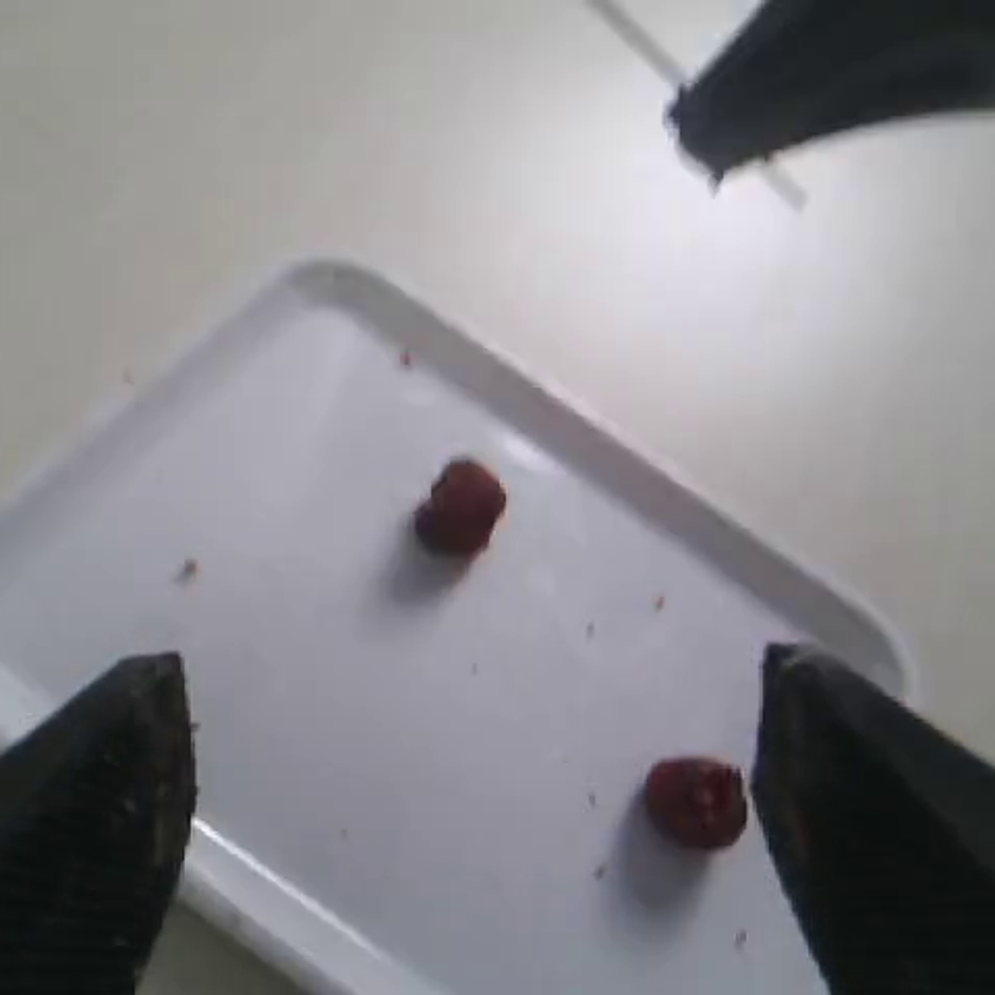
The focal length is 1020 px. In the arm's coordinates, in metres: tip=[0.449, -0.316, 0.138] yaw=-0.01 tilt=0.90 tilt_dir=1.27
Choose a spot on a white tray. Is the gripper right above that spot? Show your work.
White tray: pixel (428, 745)
Where the gripper would land: (246, 865)
Error right in the picture ≈ 0.048 m
Error up in the picture ≈ 0.032 m
Picture right, in the arm's axes = (cos(yaw), sin(yaw)) = (cos(-0.01), sin(-0.01)) = (1.000, -0.010)
Picture up, in the arm's axes = (-sin(yaw), cos(yaw)) = (0.010, 1.000)
Move = error right · picture right + error up · picture up = 0.048 · (1.000, -0.010) + 0.032 · (0.010, 1.000) = (0.048, 0.032) m
New position = tip + move = (0.449, -0.316) + (0.048, 0.032) = (0.497, -0.284) m
Distance to move = √(0.048² + 0.032²) = 0.058 m
Lined up (within 0.02 m)? 0.058 ≥ 0.02, so no
